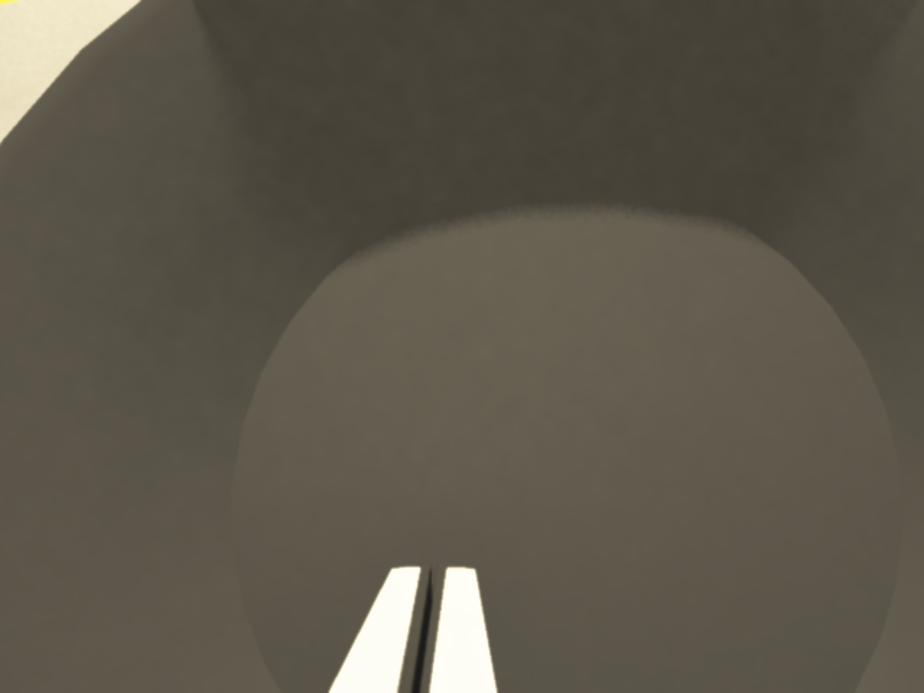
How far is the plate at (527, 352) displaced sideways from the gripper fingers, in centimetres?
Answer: right 1.2 cm
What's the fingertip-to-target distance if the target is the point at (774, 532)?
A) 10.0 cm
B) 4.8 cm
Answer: B
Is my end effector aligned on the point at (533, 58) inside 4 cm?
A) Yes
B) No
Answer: B
